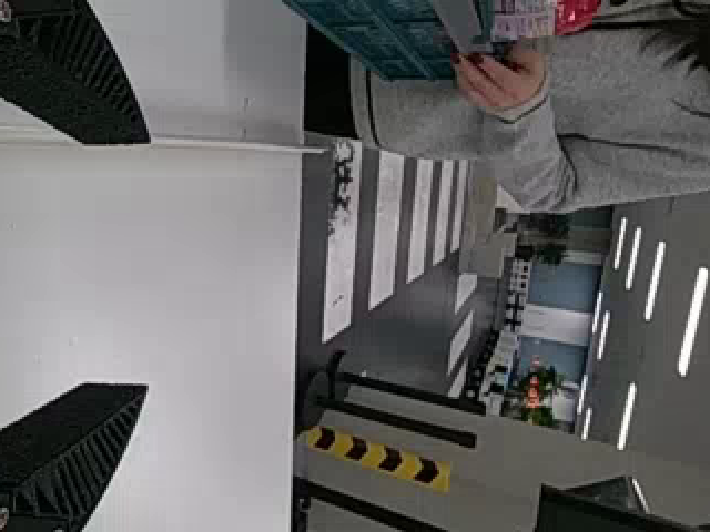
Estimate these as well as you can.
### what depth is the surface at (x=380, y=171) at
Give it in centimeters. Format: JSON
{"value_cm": 324}

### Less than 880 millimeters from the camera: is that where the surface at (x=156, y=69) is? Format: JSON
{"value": true}

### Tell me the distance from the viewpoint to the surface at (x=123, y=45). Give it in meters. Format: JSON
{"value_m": 0.39}

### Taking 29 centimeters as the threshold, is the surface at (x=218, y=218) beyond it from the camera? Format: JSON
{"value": true}

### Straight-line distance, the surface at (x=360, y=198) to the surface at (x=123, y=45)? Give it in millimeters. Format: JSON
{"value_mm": 2599}

